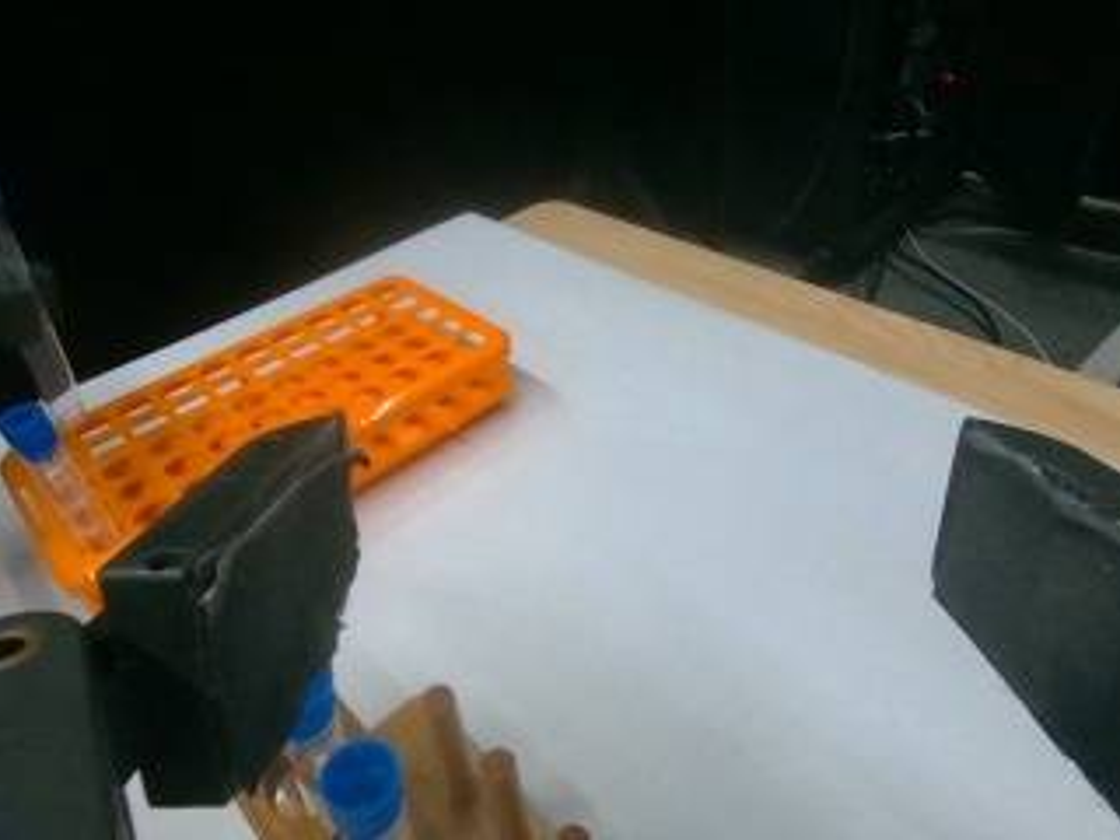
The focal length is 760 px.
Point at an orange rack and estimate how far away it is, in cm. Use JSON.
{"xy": [386, 358], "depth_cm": 42.4}
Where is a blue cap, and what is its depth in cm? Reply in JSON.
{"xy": [362, 778], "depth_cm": 15.3}
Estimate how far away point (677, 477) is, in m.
0.40
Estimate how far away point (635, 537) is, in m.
0.36
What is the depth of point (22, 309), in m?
0.28
